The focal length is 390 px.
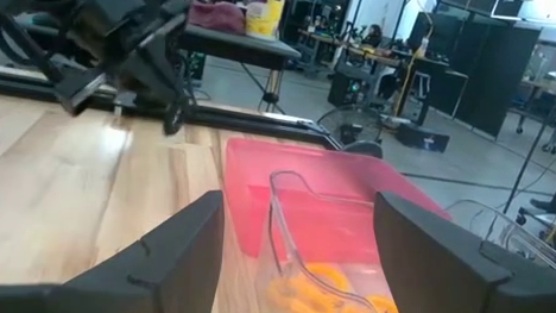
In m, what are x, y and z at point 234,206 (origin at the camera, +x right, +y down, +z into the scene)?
(-0.052, 0.059, 0.461)

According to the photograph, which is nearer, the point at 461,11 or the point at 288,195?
the point at 288,195

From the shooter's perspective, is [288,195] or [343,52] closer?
[288,195]

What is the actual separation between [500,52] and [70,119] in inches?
216.12

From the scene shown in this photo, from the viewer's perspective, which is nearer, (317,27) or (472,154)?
(472,154)

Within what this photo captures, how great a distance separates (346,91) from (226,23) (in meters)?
3.937

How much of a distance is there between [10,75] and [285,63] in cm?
66.4

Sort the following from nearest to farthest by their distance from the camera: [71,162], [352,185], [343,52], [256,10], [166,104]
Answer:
1. [166,104]
2. [71,162]
3. [352,185]
4. [256,10]
5. [343,52]

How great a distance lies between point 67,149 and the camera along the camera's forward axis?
0.515 m

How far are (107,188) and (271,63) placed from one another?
28.10 inches

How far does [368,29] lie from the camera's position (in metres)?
5.249

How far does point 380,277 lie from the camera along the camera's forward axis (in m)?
0.427

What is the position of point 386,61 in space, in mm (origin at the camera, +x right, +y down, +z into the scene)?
(1321, -1160, 4675)

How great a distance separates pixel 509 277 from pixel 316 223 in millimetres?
344

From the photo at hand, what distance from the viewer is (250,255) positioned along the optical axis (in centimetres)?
40.7

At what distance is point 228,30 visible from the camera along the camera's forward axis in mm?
1081

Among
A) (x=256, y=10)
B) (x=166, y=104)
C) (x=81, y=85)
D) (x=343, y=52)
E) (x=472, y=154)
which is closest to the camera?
(x=81, y=85)

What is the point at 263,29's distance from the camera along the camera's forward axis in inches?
44.66

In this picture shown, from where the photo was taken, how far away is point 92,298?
0.038 meters

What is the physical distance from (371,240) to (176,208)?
0.741 ft

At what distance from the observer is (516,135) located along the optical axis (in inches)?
205.84

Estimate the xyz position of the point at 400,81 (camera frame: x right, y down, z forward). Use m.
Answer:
(1.476, -0.903, 4.630)

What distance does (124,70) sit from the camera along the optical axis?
39.6 centimetres
